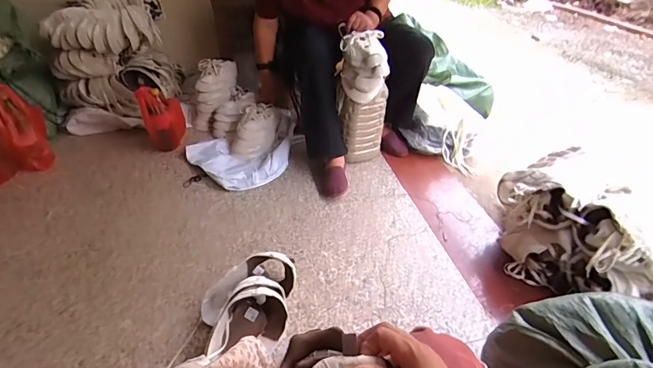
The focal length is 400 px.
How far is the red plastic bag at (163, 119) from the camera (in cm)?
152.5
